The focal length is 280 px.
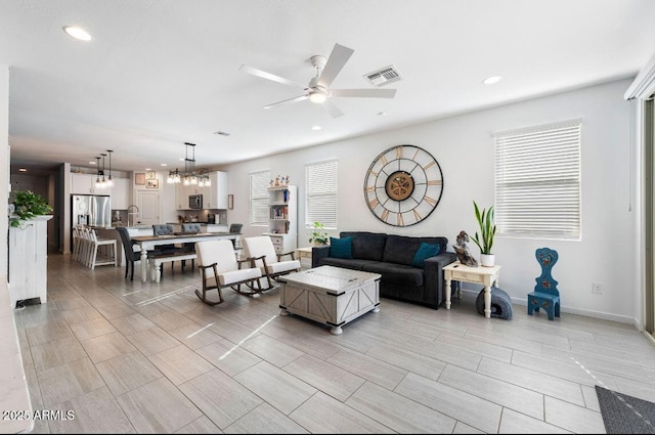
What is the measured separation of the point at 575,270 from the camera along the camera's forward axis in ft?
11.5

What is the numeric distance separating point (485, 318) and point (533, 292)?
0.85m

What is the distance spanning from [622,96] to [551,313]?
8.62 ft

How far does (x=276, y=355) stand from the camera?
249 centimetres

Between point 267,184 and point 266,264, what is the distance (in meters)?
3.42

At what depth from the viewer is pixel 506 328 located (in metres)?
3.08

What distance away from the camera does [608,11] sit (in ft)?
6.97

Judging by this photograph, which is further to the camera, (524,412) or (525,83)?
(525,83)

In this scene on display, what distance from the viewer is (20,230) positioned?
3564 mm

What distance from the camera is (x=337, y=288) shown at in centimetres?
301

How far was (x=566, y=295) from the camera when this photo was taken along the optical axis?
3.54 metres

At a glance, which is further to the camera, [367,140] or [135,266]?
[135,266]

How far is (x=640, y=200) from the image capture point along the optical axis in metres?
2.96

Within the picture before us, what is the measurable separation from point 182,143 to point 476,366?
20.7 feet

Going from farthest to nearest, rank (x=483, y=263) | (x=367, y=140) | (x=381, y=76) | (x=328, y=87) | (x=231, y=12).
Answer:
(x=367, y=140), (x=483, y=263), (x=381, y=76), (x=328, y=87), (x=231, y=12)

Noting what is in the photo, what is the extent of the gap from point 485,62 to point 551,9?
2.36 feet

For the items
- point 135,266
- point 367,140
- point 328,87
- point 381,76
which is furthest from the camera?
point 135,266

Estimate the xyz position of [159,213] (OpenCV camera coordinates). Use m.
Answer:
(-5.91, -0.14, 9.81)

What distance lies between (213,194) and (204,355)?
22.1ft

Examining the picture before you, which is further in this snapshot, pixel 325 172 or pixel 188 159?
pixel 188 159

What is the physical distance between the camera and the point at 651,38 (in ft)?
8.04

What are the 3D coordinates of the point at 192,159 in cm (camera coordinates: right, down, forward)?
(-356, -154, 740)

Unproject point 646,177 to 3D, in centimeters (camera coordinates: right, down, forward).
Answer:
(330, -41, 289)
